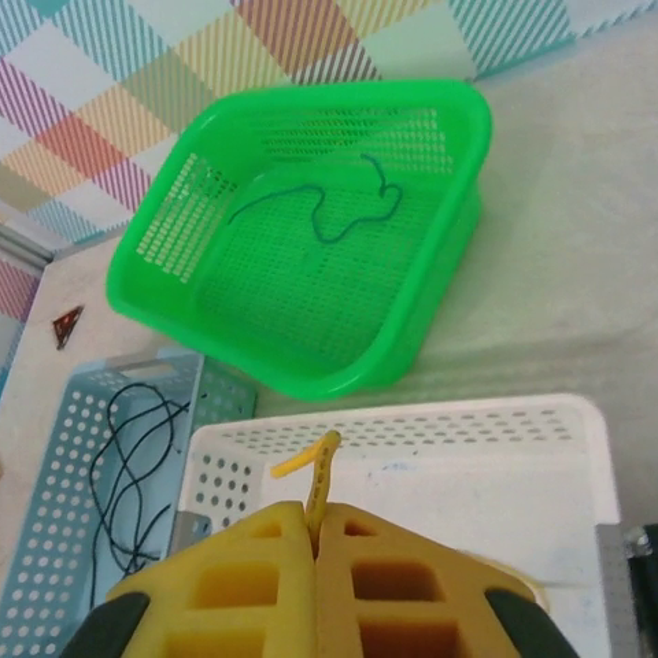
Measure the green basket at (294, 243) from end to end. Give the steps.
Physical size ≈ 26.1 cm
Endpoints: (236, 365), (369, 83)
Size in the image = sqrt((369 - 236)^2 + (365 - 83)^2) = 312 px
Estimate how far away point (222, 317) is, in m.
0.587
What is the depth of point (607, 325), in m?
0.364
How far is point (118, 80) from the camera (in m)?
0.598
